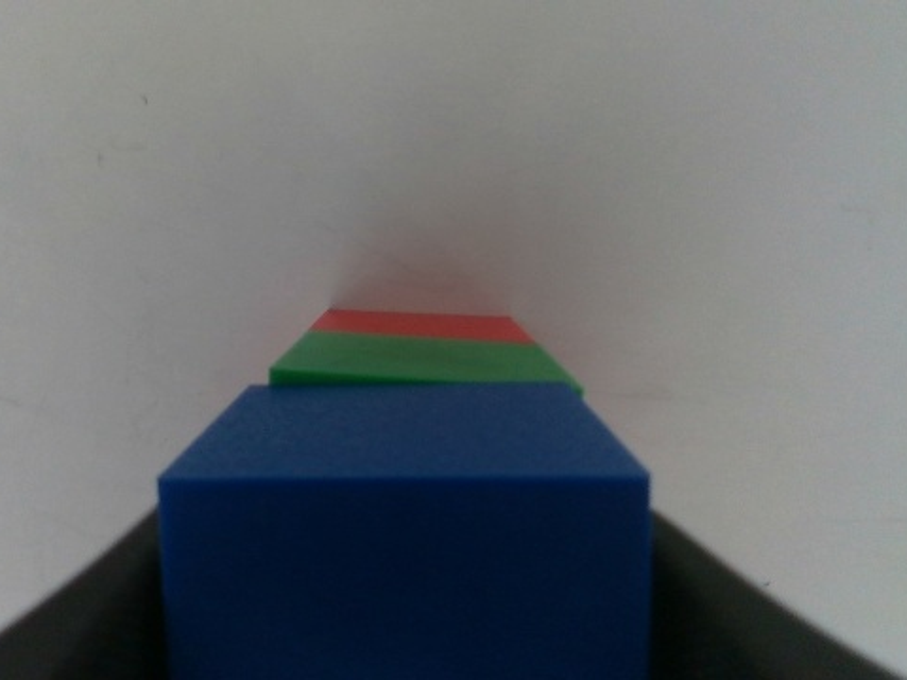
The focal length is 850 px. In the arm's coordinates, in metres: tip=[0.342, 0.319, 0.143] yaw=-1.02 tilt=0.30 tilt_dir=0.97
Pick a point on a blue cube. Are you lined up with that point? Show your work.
Blue cube: pixel (399, 548)
Where the gripper would land: (401, 565)
Gap right in the picture ≈ 0.001 m
Gap up in the picture ≈ 0.009 m
Picture right, in the arm's axes = (cos(yaw), sin(yaw)) = (cos(-1.02), sin(-1.02)) = (0.523, -0.852)
Picture up, in the arm's axes = (-sin(yaw), cos(yaw)) = (0.852, 0.523)
Move = gap right × picture right + gap up × picture up = 0.001 × (0.523, -0.852) + 0.009 × (0.852, 0.523) = (0.008, 0.004) m
Goal = tip + move = (0.342, 0.319) + (0.008, 0.004) = (0.350, 0.323) m
Length of the move = √(0.008² + 0.004²) = 0.009 m
Lined up (within 0.02 m)? 0.009 < 0.02, so yes
